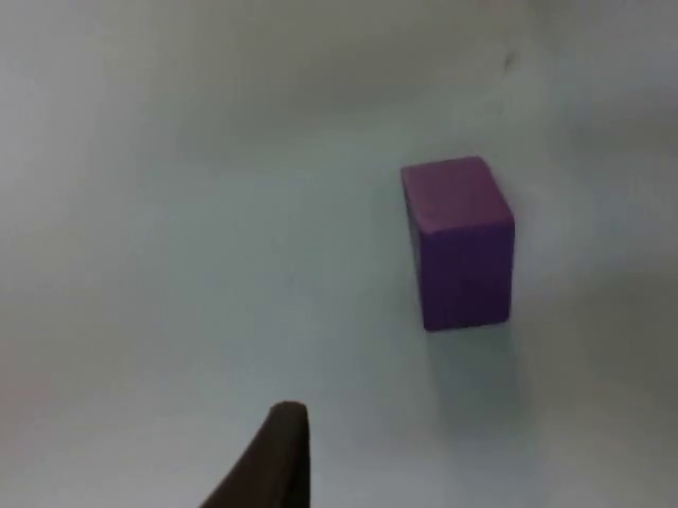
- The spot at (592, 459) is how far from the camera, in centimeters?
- Estimated at 20.4 centimeters.
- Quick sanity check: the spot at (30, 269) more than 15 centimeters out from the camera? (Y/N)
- Y
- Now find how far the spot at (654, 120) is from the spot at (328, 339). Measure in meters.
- That's roughly 0.131 meters.
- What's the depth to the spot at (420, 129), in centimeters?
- Close to 22.0 centimeters.
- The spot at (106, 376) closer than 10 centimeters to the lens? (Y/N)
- N
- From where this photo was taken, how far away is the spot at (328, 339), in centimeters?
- 21.1 centimeters.
